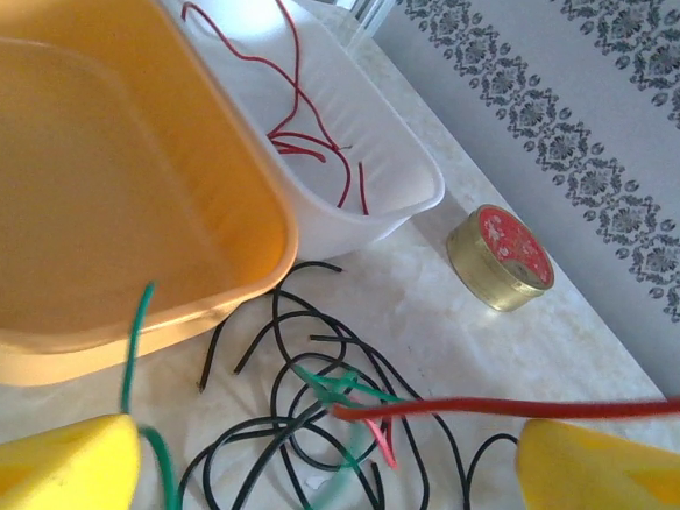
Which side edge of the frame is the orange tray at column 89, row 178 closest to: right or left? Left.
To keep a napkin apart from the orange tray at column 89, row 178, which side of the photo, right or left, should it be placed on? Right.
